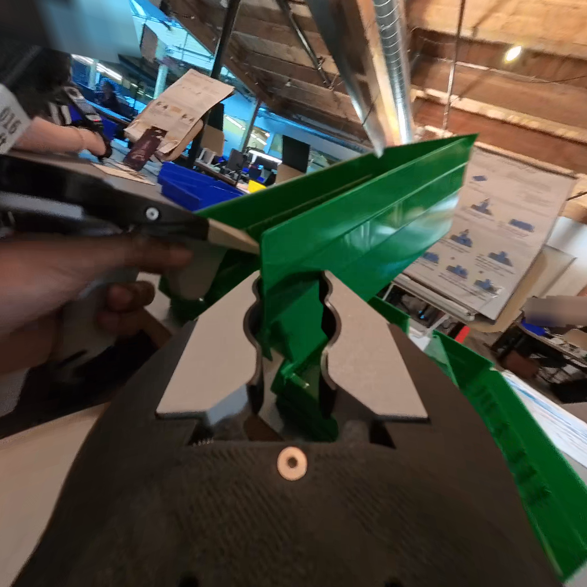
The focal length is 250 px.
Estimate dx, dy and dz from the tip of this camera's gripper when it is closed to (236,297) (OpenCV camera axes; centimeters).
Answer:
(-2.5, 1.6, -4.5)

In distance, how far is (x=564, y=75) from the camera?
2984 mm

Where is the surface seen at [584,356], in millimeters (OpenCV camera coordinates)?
(3922, 843, 3320)

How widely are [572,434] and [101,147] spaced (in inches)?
59.90

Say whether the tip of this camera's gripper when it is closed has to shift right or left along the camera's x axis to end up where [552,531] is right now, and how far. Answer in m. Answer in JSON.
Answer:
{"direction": "right", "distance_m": 0.212}

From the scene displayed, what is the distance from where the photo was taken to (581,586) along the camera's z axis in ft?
0.788

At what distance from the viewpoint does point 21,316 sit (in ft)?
0.396

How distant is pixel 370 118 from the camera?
4344mm

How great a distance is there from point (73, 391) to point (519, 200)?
2.910 feet

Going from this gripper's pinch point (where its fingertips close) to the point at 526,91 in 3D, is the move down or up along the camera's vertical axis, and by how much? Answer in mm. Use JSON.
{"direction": "up", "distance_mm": 2652}

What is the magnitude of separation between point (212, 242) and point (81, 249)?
0.070 metres

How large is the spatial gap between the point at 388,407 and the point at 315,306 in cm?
9.3

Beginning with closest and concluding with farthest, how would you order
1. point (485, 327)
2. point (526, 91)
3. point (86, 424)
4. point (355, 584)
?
point (355, 584) < point (86, 424) < point (485, 327) < point (526, 91)

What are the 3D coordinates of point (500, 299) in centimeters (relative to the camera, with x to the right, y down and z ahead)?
(44.7, 1.2, 53.3)

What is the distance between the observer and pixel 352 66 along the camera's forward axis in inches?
127.29

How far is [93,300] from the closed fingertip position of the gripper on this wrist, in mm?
130

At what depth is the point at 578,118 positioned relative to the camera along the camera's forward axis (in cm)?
309.6

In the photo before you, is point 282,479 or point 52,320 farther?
point 52,320

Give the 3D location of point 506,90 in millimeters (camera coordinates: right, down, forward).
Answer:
(2894, -2753, 3343)

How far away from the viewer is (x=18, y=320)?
121 mm

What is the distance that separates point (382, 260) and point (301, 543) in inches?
7.08

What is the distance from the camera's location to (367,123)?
4.326 metres

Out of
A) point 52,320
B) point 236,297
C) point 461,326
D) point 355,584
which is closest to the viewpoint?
point 355,584

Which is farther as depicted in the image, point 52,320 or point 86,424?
point 86,424

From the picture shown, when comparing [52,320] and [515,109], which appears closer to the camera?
[52,320]

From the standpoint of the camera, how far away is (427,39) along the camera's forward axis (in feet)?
10.948

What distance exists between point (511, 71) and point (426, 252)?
462.7cm
